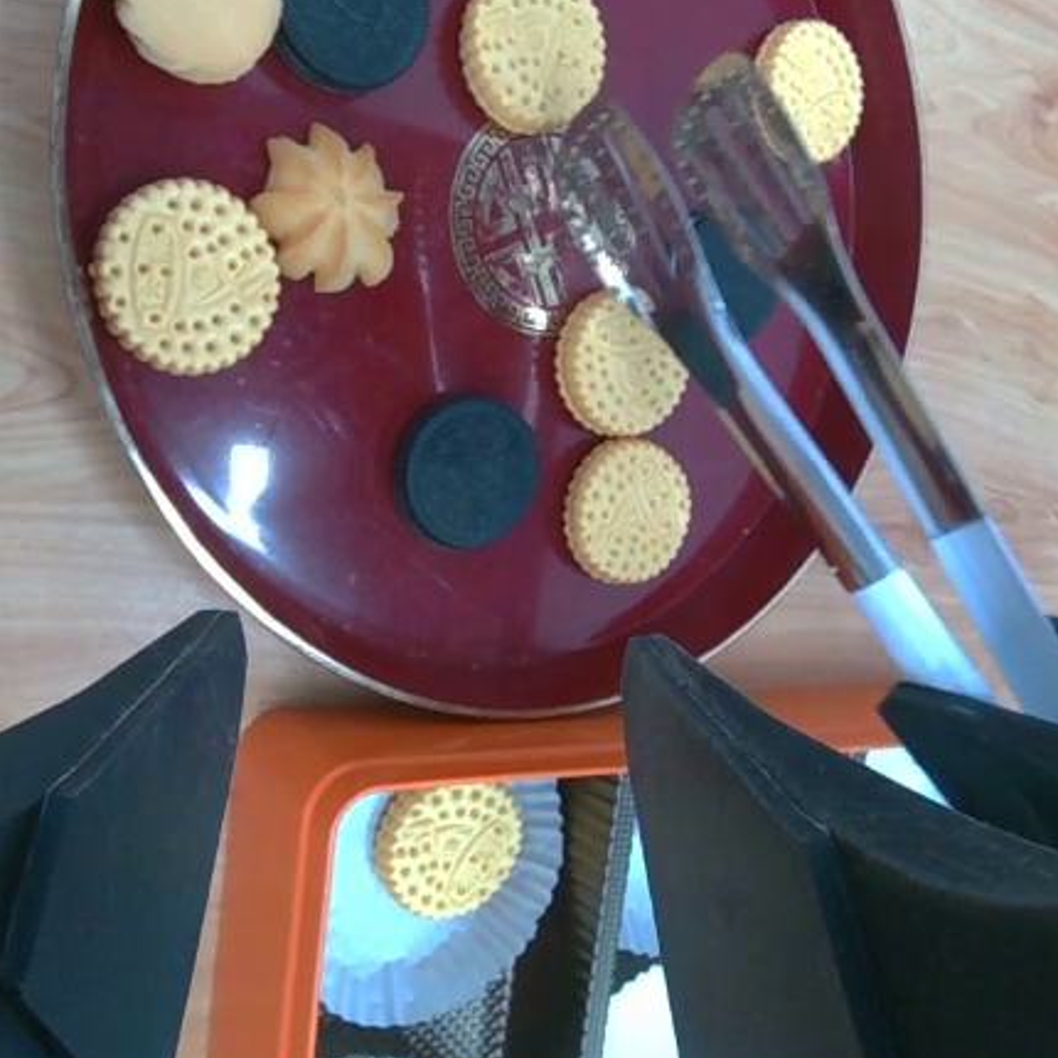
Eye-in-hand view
**Question:** If the robot picked up the cookies, which horizontal direction would it need to carry it to reach the gold emblem?
(A) right
(B) left
**Answer:** (A) right

**Question:** Estimate the width of one of the cookies: is it below 3 cm?
(A) Yes
(B) No
**Answer:** (B) No

